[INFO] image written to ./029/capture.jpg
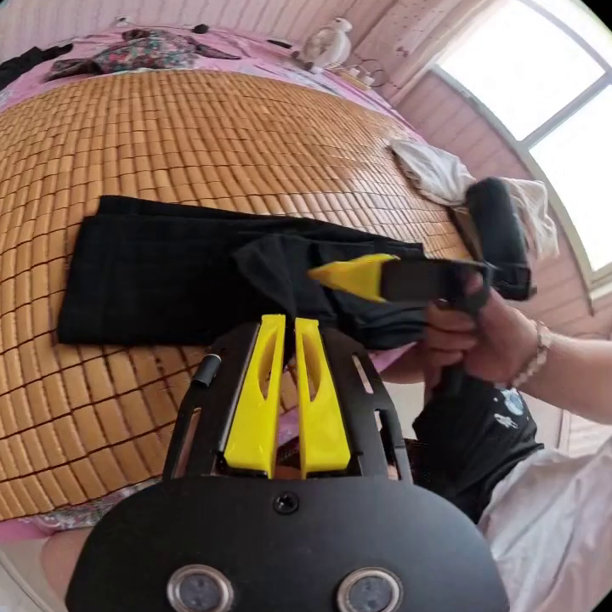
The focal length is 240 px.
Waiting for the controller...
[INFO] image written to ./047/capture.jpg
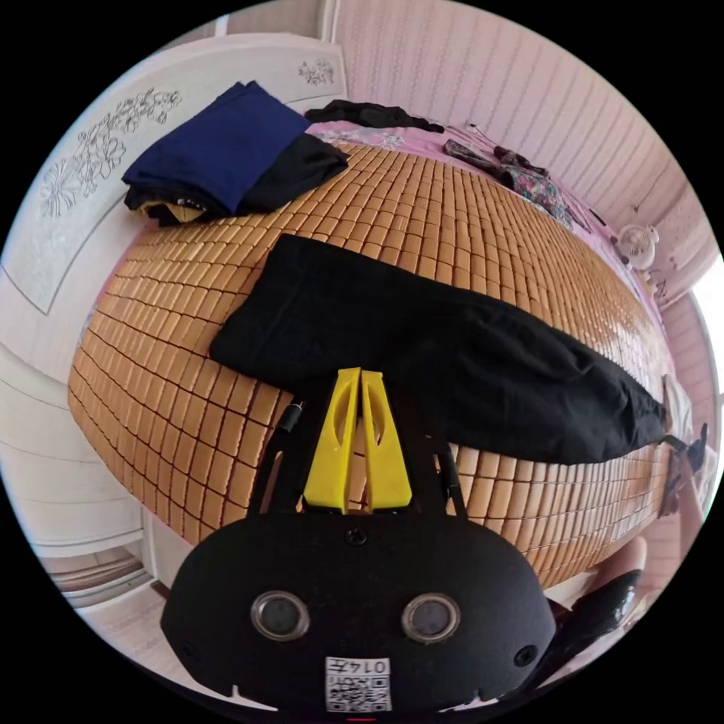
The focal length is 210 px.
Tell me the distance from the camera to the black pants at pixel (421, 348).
19 cm

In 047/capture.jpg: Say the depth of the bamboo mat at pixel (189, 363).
18 cm

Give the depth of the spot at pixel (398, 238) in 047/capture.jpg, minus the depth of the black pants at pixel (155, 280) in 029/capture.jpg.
4 cm

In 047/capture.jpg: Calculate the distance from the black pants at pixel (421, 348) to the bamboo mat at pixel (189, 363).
24 cm

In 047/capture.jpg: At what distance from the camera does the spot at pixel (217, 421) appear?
17 cm

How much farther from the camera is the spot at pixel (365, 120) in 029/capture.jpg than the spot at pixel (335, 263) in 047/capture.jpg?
48 cm

